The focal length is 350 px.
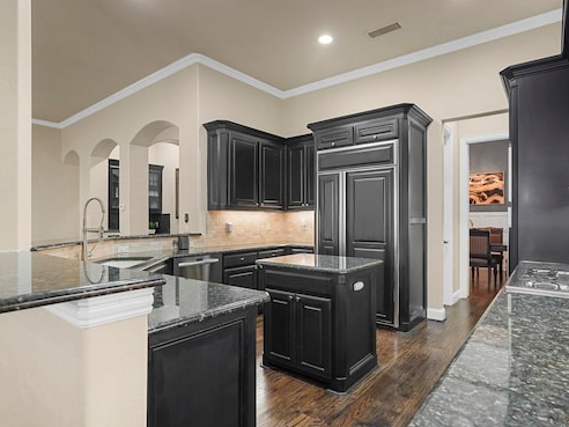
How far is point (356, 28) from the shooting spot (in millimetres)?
3796

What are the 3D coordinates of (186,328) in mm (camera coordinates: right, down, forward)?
(-336, 396, 1239)

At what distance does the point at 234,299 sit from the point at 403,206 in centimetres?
278

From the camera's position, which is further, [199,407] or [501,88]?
[501,88]

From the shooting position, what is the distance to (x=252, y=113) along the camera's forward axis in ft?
17.5

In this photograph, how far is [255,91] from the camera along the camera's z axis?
5.37 meters

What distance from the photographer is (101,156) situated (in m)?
7.02

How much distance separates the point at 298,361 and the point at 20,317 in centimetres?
190

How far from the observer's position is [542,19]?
341 cm

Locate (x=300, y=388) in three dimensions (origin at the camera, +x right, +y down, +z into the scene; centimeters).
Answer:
(12, 128, 259)

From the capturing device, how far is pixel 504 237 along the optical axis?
24.0 ft

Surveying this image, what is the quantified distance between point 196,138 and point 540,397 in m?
4.47

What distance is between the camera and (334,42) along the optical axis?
13.5ft

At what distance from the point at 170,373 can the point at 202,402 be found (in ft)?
0.62

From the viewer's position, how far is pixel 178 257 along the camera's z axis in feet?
12.3

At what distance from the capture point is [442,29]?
12.3 feet

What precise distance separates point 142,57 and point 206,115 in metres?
1.09

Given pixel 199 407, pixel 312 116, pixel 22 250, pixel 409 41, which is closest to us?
pixel 199 407

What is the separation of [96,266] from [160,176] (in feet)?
25.5

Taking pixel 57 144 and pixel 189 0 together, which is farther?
pixel 57 144

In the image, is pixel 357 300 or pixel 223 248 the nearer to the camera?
pixel 357 300

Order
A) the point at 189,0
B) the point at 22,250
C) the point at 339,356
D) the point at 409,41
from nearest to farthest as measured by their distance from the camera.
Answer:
the point at 22,250, the point at 339,356, the point at 189,0, the point at 409,41

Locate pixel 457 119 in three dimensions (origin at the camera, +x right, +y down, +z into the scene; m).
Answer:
(2.09, -1.13, 4.09)
